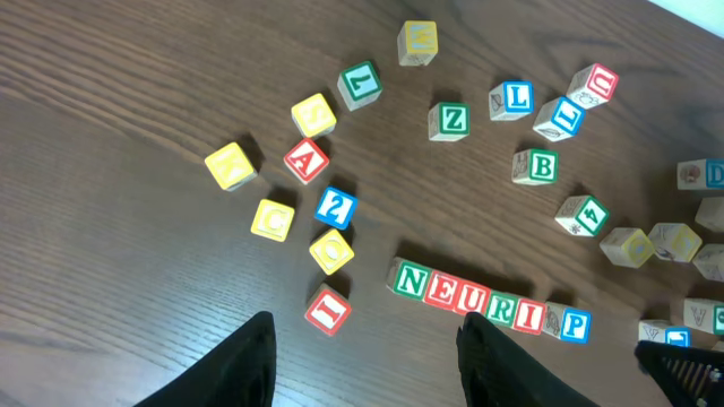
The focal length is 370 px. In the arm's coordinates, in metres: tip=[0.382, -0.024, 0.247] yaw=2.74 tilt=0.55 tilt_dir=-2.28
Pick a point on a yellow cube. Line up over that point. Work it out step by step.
Yellow cube: pixel (330, 250)
Going straight down, the gripper lands at: (314, 258)
Offset right in the image ≈ 0.013 m
Offset up in the image ≈ 0.007 m
Image right, in the arm's axes = (cos(yaw), sin(yaw)) = (cos(2.74), sin(2.74)) = (-0.920, 0.391)
Image up, in the arm's axes = (-sin(yaw), cos(yaw)) = (-0.391, -0.920)
Move = offset right × image right + offset up × image up = 0.013 × (-0.920, 0.391) + 0.007 × (-0.391, -0.920) = (-0.015, -0.001) m
Goal = tip + move = (0.382, -0.024) + (-0.015, -0.001) = (0.367, -0.025) m
Distance to move = √((-0.015)² + (-0.001)²) = 0.015 m
Lined up already (within 0.02 m)? 0.015 < 0.02, so yes
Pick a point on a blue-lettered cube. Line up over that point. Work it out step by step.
Blue-lettered cube: pixel (561, 114)
Going straight down, the gripper lands at: (314, 258)
Offset right in the image ≈ 0.236 m
Offset up in the image ≈ 0.139 m
Image right, in the arm's axes = (cos(yaw), sin(yaw)) = (cos(2.74), sin(2.74)) = (-0.920, 0.391)
Image up, in the arm's axes = (-sin(yaw), cos(yaw)) = (-0.391, -0.920)
Move = offset right × image right + offset up × image up = 0.236 × (-0.920, 0.391) + 0.139 × (-0.391, -0.920) = (-0.271, -0.036) m
Goal = tip + move = (0.382, -0.024) + (-0.271, -0.036) = (0.111, -0.060) m
Distance to move = √((-0.271)² + (-0.036)²) = 0.273 m
Lined up already (within 0.02 m)? 0.273 ≥ 0.02, so no
